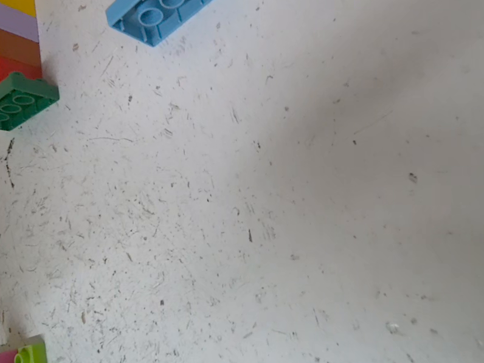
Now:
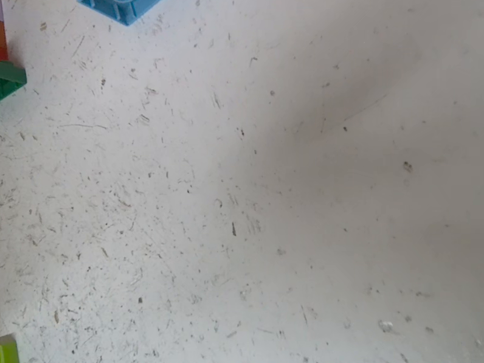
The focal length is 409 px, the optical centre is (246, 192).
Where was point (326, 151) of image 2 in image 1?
[336, 163]
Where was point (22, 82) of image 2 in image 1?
[55, 98]
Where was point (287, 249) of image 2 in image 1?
[300, 255]
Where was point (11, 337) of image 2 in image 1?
[41, 337]
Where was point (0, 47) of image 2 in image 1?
[35, 66]
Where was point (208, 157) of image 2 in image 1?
[226, 168]
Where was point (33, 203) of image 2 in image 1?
[63, 211]
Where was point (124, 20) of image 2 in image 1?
[150, 41]
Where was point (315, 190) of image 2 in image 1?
[327, 199]
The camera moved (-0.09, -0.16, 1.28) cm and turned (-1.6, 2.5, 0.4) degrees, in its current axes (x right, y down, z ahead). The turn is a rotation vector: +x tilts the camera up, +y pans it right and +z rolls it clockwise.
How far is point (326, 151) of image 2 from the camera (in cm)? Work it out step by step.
Match in image 1: (336, 163)
Lens distortion: small
With the camera's turn undone = (336, 163) rotated by (1.6, -2.5, -0.4) degrees = (317, 151)
Parallax in x = 317 - 326 = -9 px, too small to triangulate
Depth by eye ≈ 16.7 cm
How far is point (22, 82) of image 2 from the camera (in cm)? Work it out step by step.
Match in image 1: (55, 98)
Lens distortion: small, but non-square pixels can throw off triangulation
Depth by eye ≈ 26.0 cm
